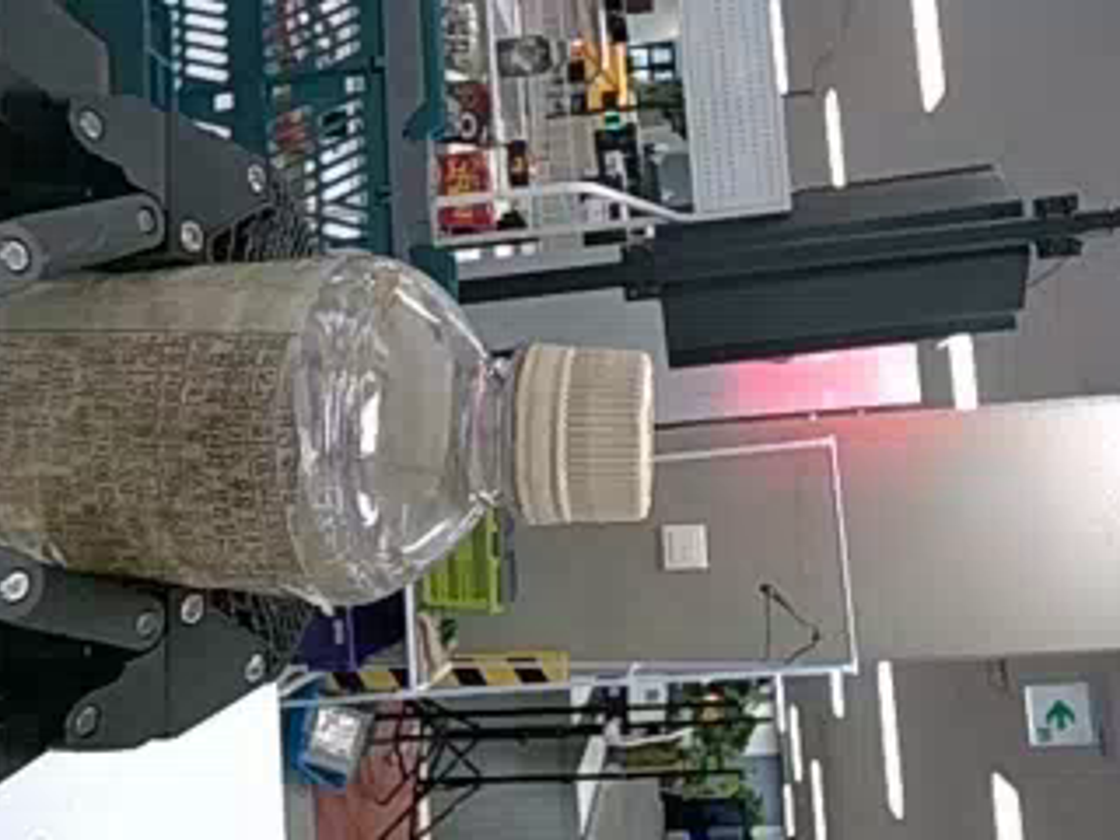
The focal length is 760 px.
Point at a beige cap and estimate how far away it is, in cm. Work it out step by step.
Position in the image: (582, 432)
Edge pixels: (584, 351), (584, 519)
Apparent span = 519 - 351 = 168 px
True span: about 3.0 cm
Distance from the camera = focal length * true span / apparent span = 760 * 3.0 / 168 = 13.6 cm
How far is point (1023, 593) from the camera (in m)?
2.06
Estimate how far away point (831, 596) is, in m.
2.12
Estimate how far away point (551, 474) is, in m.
0.13
